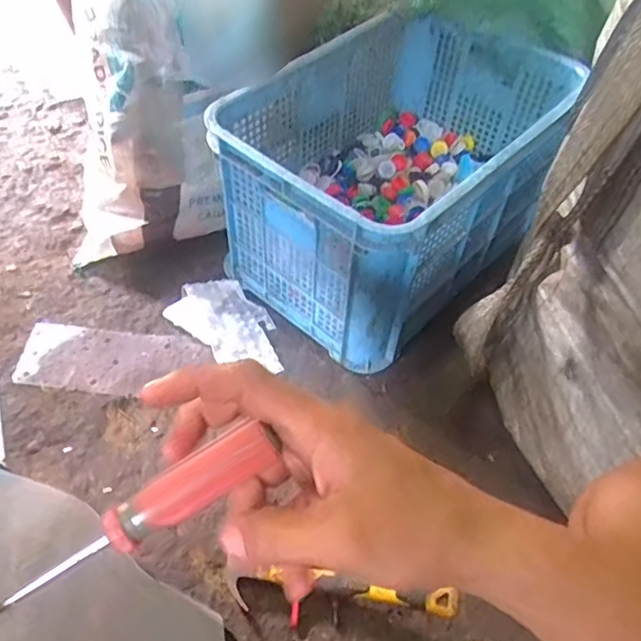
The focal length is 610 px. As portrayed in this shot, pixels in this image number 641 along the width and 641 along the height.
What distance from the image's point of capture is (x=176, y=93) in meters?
0.90

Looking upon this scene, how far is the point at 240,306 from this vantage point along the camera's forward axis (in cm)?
101.0

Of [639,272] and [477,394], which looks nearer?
[639,272]

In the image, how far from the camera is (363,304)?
2.755 ft

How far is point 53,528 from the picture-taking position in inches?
15.05

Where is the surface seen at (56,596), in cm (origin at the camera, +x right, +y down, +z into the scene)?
(-16.4, 17.2, 37.6)

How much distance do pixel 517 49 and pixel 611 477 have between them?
0.78m

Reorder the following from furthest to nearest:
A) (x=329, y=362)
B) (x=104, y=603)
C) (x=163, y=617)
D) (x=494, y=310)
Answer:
(x=329, y=362), (x=494, y=310), (x=163, y=617), (x=104, y=603)

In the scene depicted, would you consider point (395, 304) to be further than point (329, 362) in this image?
No

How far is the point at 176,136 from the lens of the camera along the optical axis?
0.93 metres

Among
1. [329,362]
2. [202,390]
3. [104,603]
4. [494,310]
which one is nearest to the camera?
[202,390]

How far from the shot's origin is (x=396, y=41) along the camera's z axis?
3.397 feet

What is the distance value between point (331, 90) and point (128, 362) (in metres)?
0.54

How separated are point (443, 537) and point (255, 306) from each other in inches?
31.08

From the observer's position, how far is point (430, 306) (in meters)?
0.93

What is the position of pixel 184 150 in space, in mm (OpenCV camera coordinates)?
(-210, -262, 946)

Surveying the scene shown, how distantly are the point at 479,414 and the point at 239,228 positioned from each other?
1.490ft

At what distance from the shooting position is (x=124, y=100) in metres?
0.91

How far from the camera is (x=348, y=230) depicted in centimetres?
73.4

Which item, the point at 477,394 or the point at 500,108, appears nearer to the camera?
the point at 477,394

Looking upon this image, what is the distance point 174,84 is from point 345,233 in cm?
36.6

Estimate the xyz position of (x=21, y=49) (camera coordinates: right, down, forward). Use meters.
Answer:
(-0.663, -0.600, 1.361)

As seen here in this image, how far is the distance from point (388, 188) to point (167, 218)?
0.38 m
